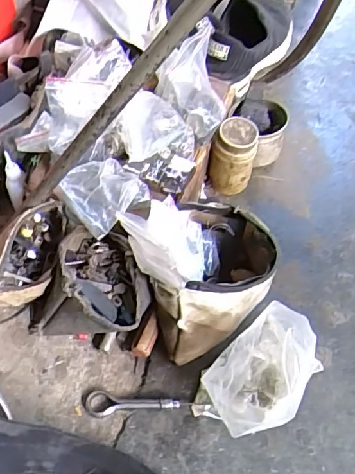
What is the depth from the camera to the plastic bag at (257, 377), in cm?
43.9
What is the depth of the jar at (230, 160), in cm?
58.8
